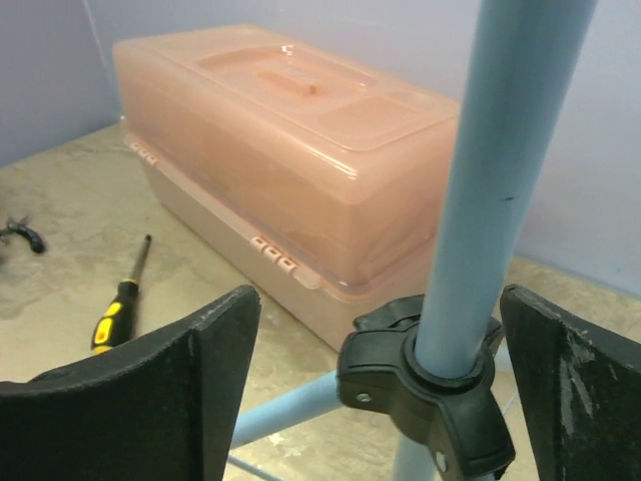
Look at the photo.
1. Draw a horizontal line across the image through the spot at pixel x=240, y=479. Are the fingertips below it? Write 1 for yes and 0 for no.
0
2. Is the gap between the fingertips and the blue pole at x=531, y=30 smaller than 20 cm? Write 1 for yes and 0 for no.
1
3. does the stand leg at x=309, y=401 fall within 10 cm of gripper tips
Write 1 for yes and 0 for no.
1
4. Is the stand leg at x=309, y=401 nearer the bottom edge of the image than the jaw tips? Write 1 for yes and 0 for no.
1
